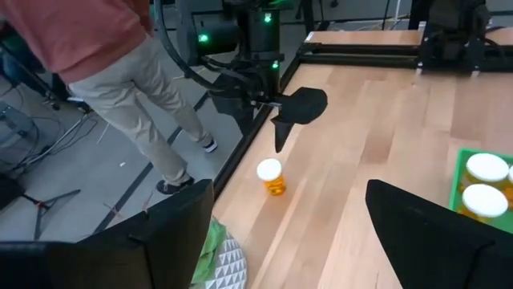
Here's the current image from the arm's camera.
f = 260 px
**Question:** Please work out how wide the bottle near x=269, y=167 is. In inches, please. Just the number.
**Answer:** 1.5

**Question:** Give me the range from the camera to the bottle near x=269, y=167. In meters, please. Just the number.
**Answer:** 0.472

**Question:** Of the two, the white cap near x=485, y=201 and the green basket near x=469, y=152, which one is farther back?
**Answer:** green basket

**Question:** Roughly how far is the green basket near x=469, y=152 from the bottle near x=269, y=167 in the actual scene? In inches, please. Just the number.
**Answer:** 12.8

